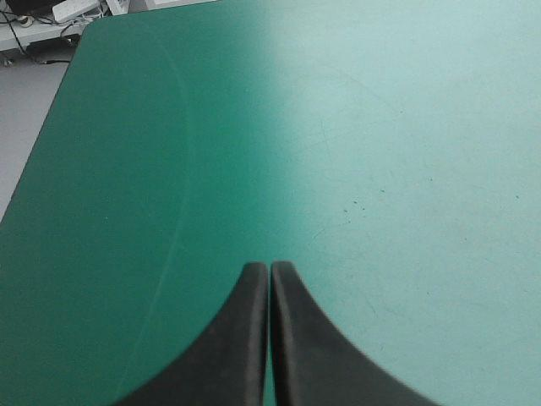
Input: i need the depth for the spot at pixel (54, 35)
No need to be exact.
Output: 200 centimetres
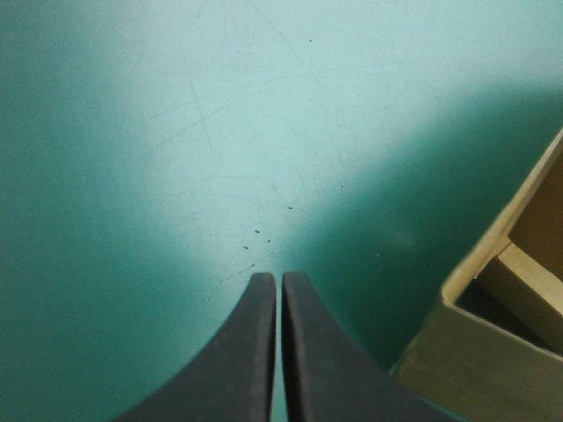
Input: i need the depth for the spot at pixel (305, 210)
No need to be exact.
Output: 31 centimetres
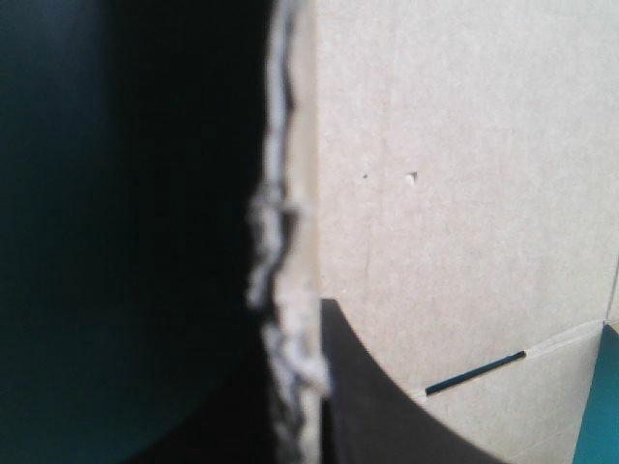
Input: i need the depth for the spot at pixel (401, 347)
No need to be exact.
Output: 18 centimetres
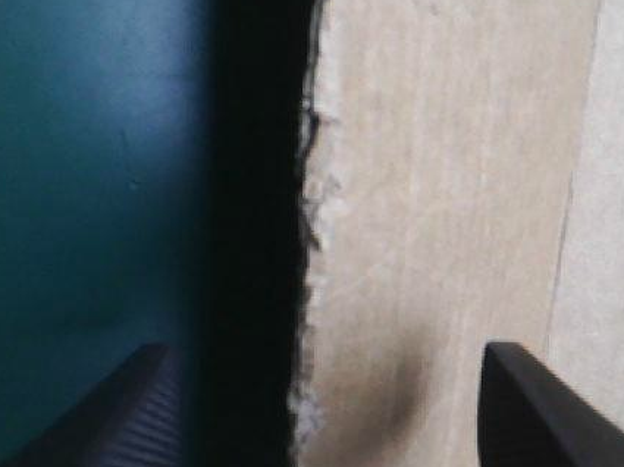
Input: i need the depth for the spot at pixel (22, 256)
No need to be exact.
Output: 14 centimetres
